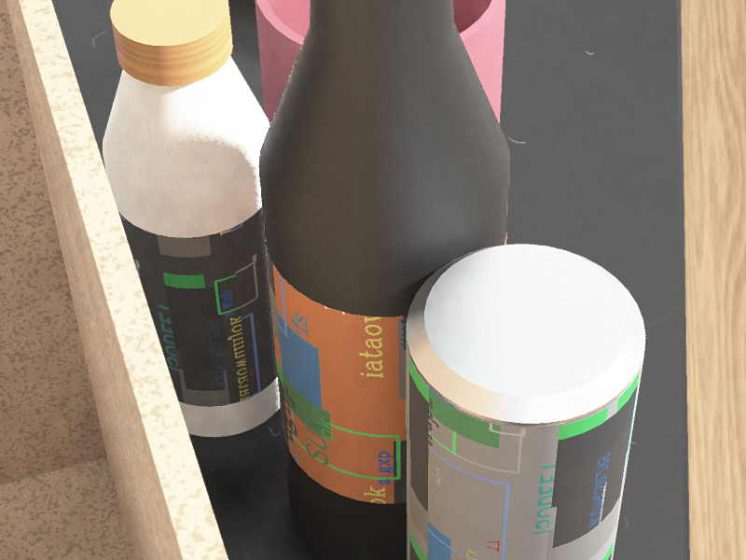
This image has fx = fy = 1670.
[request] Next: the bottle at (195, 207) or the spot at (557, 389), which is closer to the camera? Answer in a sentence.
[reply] In the comparison between the bottle at (195, 207) and the spot at (557, 389), the closer to the camera is the spot at (557, 389).
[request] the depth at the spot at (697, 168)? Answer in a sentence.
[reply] Measured from the camera, the spot at (697, 168) is 188.6 centimeters away.
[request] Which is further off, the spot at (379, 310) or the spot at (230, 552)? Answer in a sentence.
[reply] From the camera's viewpoint, the farther of the spot at (379, 310) and the spot at (230, 552) is the spot at (230, 552).
